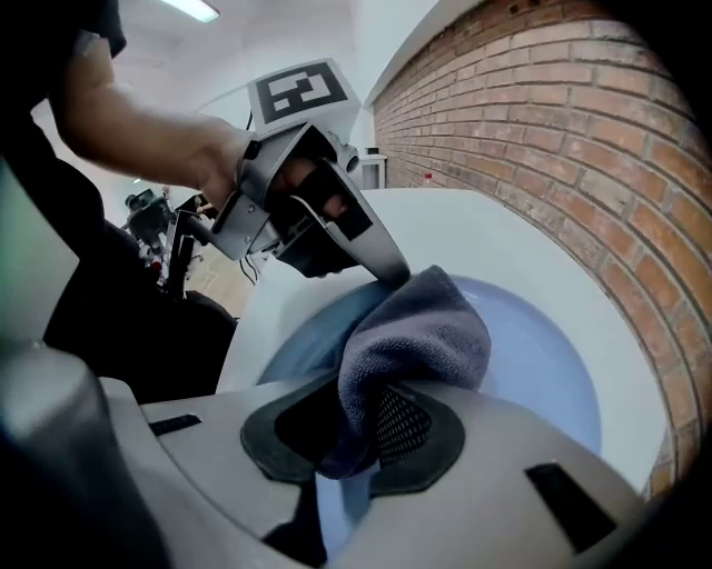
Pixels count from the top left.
Please give distance of the point at (x=422, y=299) from the cloth near (x=421, y=333). Report lengths in cm. Leave out the unit.
2.6
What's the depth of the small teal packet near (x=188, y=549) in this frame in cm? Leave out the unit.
Not in frame.
The point at (x=468, y=379) — depth in cm? Leave out the unit.
8.0
